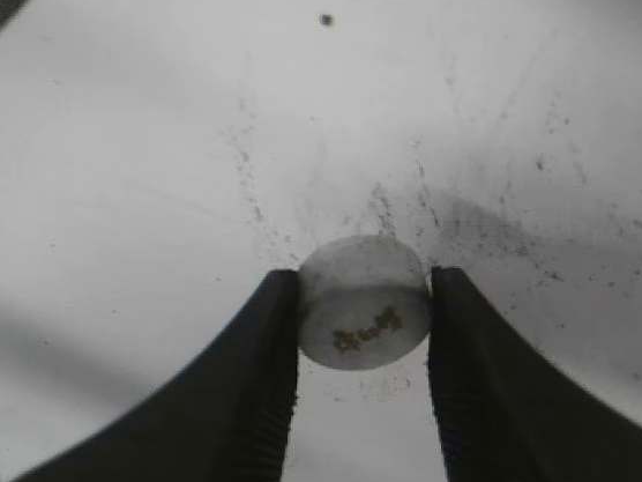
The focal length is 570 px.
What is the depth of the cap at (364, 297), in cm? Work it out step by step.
Physical size ≈ 2.8 cm
Opposite edges: (364, 235), (364, 370)
Apparent size = 370 − 235 = 135 px
Depth = focal length × physical size / apparent size = 570 × 2.8 / 135 = 11.8 cm
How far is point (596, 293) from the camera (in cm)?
13.8
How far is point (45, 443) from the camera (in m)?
0.258
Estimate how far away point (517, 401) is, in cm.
7.3
